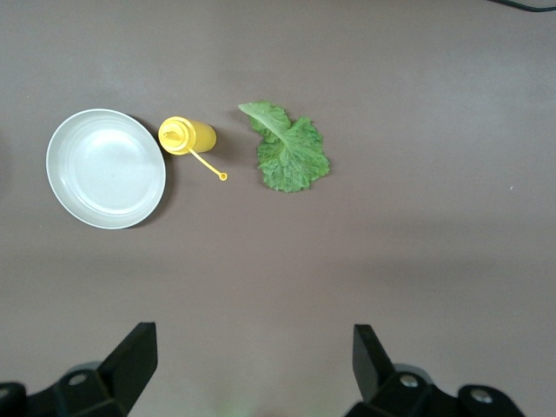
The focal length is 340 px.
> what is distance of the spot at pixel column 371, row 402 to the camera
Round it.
0.09 m
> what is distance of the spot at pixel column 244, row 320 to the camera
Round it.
0.63 m
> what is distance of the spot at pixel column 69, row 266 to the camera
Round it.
0.61 m
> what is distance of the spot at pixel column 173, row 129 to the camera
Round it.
0.41 m
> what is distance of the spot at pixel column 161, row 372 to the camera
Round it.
0.65 m
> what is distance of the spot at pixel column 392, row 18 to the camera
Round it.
0.51 m
